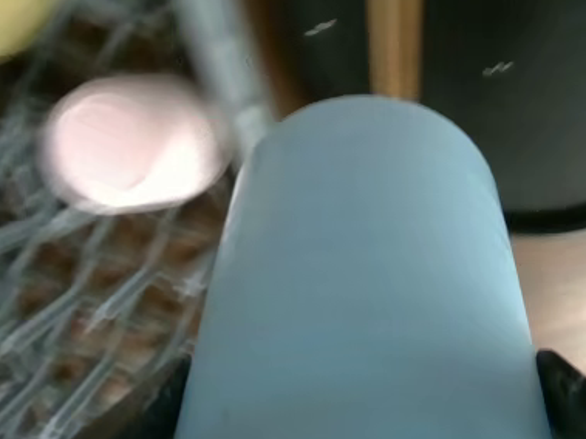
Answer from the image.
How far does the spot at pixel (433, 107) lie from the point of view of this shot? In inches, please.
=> 13.7 in.
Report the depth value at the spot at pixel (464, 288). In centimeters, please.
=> 8.1 cm.
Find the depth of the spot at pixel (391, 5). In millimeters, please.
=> 334 mm.
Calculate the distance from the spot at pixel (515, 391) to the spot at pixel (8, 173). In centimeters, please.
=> 35.8 cm.
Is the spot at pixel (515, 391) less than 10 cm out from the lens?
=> Yes.
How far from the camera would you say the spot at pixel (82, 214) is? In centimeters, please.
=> 35.7 cm.
